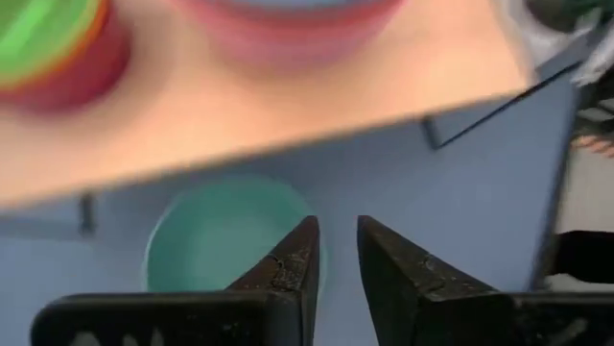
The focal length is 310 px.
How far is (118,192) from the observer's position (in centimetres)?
34.0

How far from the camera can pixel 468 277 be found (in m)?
0.064

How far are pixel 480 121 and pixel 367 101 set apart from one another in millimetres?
259

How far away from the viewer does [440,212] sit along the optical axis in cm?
37.5

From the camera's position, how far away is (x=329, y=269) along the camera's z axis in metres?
0.345

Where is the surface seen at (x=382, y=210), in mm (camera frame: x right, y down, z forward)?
(86, 41, 368)

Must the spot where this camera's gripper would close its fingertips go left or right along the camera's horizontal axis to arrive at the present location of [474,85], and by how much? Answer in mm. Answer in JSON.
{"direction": "right", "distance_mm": 122}

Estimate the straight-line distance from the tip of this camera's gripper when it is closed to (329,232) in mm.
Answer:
250

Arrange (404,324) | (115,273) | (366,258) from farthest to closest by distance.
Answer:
(115,273) → (366,258) → (404,324)

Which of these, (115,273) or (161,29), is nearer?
(161,29)

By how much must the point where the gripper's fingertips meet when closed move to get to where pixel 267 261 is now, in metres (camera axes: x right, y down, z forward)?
(-0.020, 0.001, -0.038)

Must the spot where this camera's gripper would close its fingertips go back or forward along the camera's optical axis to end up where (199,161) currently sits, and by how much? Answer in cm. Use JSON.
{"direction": "forward", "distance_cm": 9.8}

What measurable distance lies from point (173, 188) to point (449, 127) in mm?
348

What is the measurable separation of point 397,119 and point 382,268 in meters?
0.177

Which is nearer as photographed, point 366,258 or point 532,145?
point 366,258

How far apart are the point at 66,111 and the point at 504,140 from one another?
18.25 inches

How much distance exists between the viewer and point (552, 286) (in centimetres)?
36.7

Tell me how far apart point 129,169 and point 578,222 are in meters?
0.528

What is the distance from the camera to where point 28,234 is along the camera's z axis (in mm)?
319

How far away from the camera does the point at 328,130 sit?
22.4 cm

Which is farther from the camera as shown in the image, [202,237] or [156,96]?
[202,237]

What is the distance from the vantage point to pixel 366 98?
0.233 meters

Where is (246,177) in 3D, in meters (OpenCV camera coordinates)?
(-0.074, 0.002, 0.360)

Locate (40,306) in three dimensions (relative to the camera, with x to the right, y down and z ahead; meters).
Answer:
(-0.267, 0.129, 0.305)

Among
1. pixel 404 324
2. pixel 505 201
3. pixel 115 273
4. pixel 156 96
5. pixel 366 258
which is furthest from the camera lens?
pixel 505 201

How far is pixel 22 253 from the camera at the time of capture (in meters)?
0.315

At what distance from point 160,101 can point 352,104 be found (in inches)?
5.36
